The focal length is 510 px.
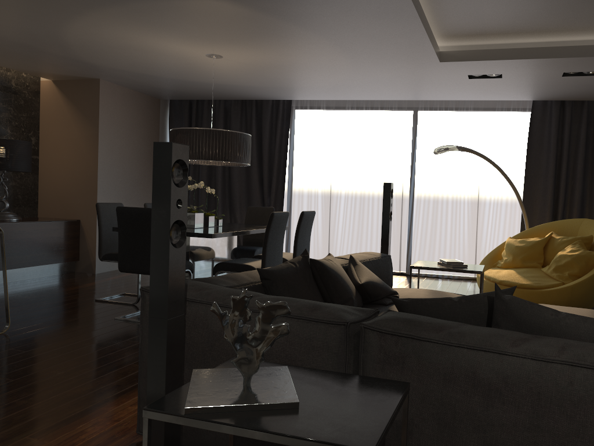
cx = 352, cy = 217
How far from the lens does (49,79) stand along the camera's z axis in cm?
674

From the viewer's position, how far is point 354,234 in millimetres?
7703

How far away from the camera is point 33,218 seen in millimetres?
6471

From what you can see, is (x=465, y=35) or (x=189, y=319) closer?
(x=189, y=319)

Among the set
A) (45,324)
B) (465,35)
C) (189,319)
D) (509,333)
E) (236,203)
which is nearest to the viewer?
(509,333)

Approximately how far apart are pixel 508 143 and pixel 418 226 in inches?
68.6

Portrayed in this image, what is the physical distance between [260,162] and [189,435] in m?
6.09

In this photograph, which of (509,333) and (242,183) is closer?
(509,333)

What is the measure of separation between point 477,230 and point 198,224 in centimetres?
410

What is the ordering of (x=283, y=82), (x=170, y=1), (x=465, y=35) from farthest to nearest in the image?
(x=283, y=82) > (x=465, y=35) > (x=170, y=1)

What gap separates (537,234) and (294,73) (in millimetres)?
3319

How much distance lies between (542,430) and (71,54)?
18.8ft

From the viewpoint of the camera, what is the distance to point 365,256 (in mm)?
3968

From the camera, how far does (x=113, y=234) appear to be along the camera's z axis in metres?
5.17

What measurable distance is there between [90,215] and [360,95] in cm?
386

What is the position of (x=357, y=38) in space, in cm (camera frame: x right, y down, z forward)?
(4, -156, 443)

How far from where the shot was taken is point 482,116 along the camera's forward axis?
7.32 meters

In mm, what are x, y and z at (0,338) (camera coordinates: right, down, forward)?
(-2532, 867, 3661)

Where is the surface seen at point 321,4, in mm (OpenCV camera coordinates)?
(-230, -1540, 3693)

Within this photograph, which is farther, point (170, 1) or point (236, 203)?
point (236, 203)

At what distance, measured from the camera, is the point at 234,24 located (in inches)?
166

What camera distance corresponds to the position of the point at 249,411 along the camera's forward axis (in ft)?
4.23

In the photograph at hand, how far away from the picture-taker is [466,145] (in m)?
7.33
